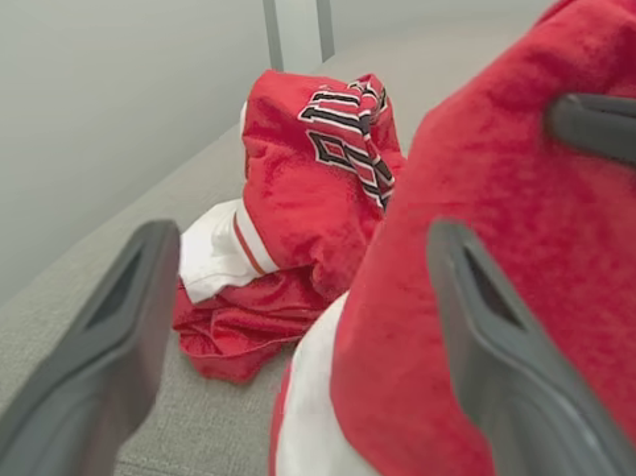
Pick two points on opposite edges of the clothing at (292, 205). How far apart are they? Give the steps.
Real span: about 19.3 cm
Edge pixels: (212, 376), (351, 82)
Apparent span = sqrt((351 - 212)^2 + (376 - 82)^2) = 325 px
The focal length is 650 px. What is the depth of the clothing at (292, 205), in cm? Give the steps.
Distance = focal length * real span / apparent span = 650 * 19.3 / 325 = 38.6 cm
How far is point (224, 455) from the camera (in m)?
0.33
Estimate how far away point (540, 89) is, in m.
0.14
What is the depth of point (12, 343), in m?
0.43
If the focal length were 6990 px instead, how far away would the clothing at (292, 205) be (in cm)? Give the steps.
Distance = focal length * real span / apparent span = 6990 * 19.3 / 325 = 415.1 cm
